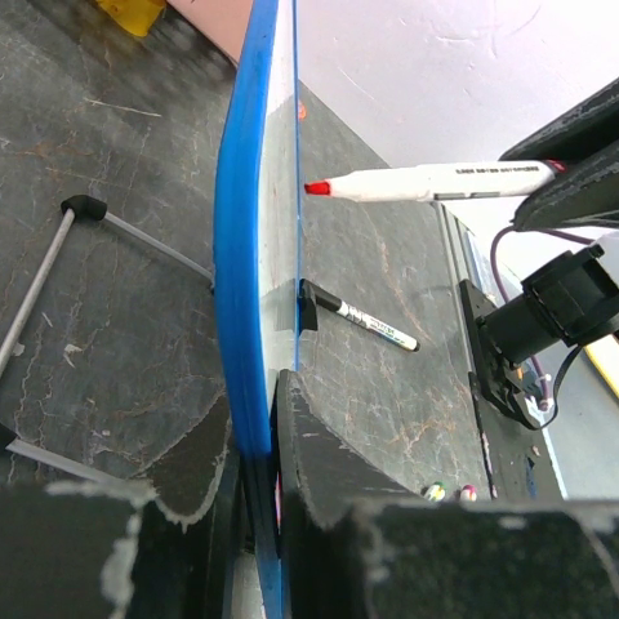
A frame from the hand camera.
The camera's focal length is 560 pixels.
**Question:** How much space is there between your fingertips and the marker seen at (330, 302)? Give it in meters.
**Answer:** 0.282 m

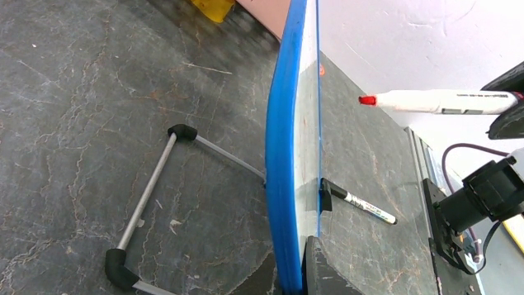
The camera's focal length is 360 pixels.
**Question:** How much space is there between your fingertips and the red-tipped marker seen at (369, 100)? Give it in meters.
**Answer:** 0.064 m

